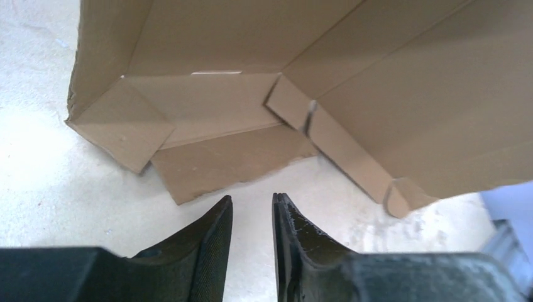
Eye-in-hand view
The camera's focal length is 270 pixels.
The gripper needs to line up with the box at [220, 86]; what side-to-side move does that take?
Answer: Roughly 0.043 metres to the left for the box.
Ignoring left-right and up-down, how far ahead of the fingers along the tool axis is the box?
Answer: About 0.157 metres, forward only.
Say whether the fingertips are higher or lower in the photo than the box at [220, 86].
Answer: The fingertips are lower in the photo.
